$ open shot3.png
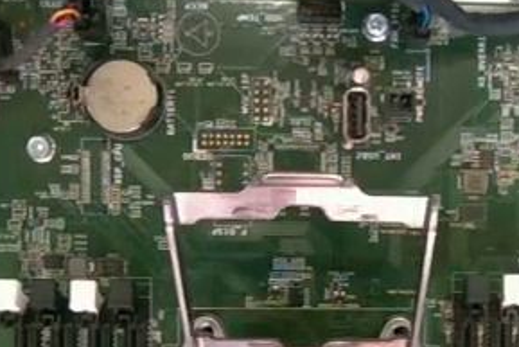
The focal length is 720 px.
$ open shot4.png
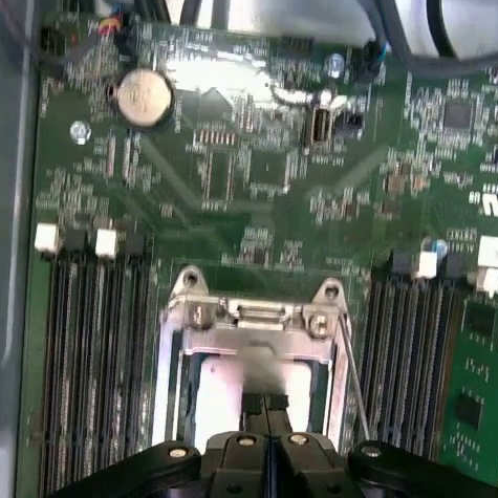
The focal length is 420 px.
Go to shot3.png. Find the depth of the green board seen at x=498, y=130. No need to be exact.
Approximately 0.21 m.
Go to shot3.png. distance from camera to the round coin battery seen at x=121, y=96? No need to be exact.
Approximately 0.20 m.
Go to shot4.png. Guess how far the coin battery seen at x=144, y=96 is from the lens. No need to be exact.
Approximately 0.15 m.
